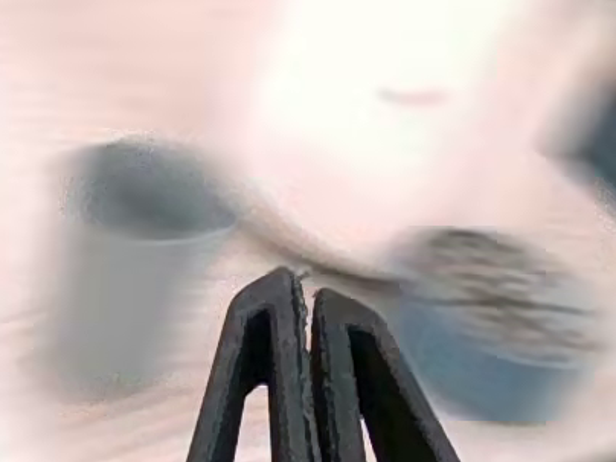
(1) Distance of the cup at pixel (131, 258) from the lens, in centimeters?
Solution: I'd estimate 44.6 cm.
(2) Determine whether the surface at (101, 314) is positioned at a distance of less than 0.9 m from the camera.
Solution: Yes
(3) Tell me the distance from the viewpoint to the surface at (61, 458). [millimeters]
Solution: 463 mm.
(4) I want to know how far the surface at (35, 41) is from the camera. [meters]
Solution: The camera is 0.781 m from the surface at (35, 41).
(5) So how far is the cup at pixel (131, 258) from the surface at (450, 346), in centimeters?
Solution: 21.7 cm
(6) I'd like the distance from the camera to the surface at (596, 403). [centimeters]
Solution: That's 67.2 cm.
